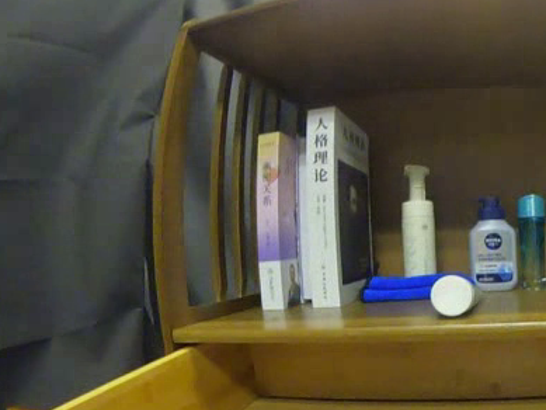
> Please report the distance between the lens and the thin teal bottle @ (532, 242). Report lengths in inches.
20.9 in
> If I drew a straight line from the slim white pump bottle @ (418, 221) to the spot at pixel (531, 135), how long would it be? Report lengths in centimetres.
26.1 cm
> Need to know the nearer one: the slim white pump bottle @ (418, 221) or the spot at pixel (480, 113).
the slim white pump bottle @ (418, 221)
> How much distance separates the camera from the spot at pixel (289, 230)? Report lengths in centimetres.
58.3 cm
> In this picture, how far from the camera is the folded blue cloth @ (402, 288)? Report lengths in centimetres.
53.2 cm
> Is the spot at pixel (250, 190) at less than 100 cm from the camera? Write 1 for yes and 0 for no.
1
